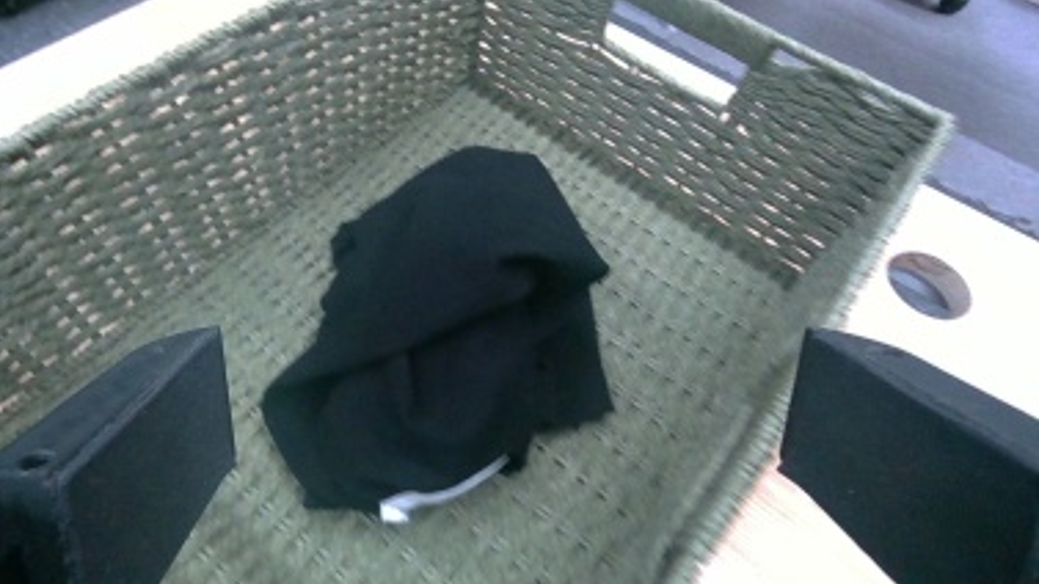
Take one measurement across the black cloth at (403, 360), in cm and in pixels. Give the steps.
Physical size: about 15.8 cm
Opposite edges: (276, 439), (590, 245)
Apparent size = sqrt((590 - 276)^2 + (439 - 245)^2) = 369 px
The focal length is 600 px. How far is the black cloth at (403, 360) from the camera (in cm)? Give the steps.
Distance = focal length * physical size / apparent size = 600 * 15.8 / 369 = 25.7 cm
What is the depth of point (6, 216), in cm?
22.2
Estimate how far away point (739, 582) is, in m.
0.26
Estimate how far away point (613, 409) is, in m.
0.28
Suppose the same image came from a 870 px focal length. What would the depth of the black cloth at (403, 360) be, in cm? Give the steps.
Distance = focal length * physical size / apparent size = 870 * 15.8 / 369 = 37.3 cm
